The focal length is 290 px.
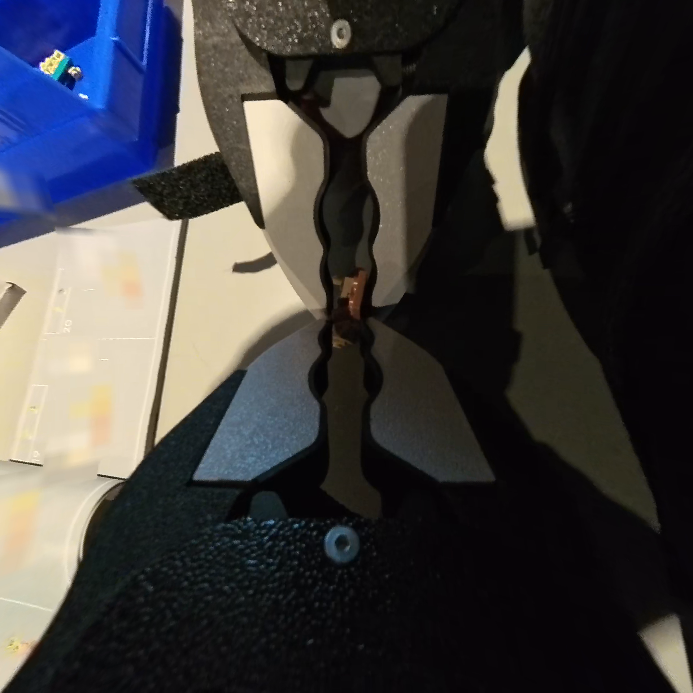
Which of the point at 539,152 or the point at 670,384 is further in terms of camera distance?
the point at 539,152

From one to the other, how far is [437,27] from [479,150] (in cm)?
9.3

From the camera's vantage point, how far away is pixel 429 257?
159mm

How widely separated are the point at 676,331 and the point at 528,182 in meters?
0.10

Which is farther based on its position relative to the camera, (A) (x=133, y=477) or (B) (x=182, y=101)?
(B) (x=182, y=101)

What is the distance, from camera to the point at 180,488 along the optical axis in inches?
2.40

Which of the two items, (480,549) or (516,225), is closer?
(480,549)

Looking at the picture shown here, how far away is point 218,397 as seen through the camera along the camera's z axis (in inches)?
3.29

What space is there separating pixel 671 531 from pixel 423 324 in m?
0.13

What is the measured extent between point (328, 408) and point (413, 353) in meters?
0.07

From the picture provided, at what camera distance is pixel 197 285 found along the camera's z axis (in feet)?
0.66

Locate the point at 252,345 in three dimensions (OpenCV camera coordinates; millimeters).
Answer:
(-58, -1, 181)

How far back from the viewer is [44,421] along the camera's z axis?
0.699 ft

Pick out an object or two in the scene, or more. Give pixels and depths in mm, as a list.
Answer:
- storage bin (75, 123): 190 mm

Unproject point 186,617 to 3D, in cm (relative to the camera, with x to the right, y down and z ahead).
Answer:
(-2.3, 3.8, 4.1)

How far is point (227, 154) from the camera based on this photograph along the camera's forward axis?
0.346 ft

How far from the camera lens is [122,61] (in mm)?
200

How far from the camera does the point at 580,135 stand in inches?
4.24
